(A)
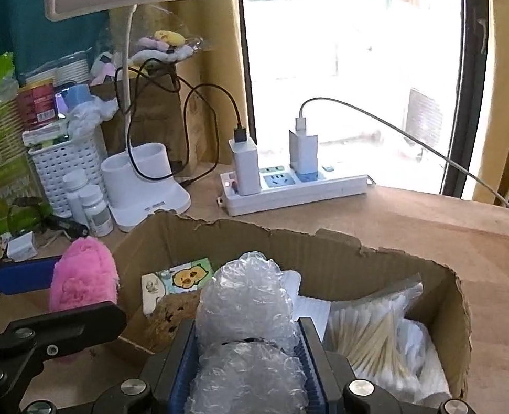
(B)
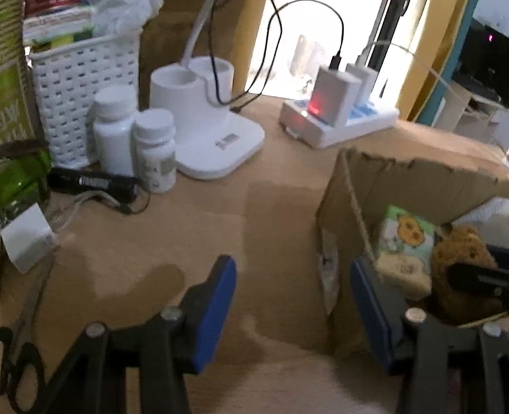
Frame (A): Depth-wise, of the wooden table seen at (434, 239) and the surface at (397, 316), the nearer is the surface at (397, 316).
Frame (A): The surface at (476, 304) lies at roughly 24.1 centimetres from the camera.
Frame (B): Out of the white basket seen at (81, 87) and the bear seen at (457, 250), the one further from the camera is the white basket.
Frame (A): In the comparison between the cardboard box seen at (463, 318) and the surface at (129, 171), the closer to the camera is the cardboard box seen at (463, 318).
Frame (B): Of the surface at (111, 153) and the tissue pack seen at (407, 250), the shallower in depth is the tissue pack seen at (407, 250).
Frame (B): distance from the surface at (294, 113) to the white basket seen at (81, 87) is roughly 22.4 centimetres
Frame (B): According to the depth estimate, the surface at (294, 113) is 29.2 centimetres from the camera.
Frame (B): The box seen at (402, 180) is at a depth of 18.4 centimetres.
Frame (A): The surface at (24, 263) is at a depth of 15.3 centimetres.
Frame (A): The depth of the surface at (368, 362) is 16.7 centimetres.
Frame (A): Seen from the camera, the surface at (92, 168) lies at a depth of 39.9 centimetres.
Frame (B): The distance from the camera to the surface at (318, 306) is 16.4 centimetres.
